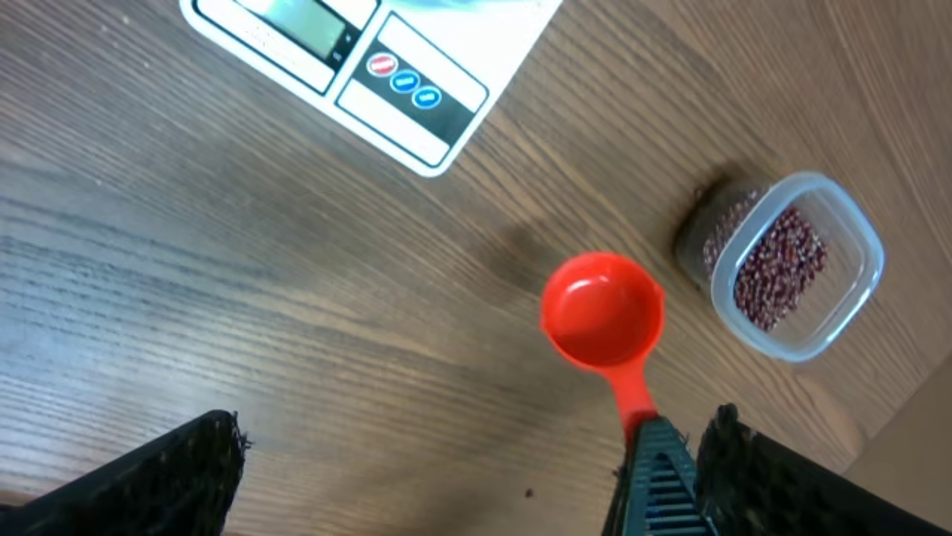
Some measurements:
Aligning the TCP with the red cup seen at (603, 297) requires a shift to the right.
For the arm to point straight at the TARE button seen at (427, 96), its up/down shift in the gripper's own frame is 4.1 centimeters up.
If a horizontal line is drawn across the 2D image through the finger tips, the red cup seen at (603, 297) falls above it.
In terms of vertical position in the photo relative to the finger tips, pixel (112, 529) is further down.
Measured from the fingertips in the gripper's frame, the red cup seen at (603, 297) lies 7.1 centimeters right, 6.1 centimeters down and 16.6 centimeters forward.
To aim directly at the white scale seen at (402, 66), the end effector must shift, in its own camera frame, up.
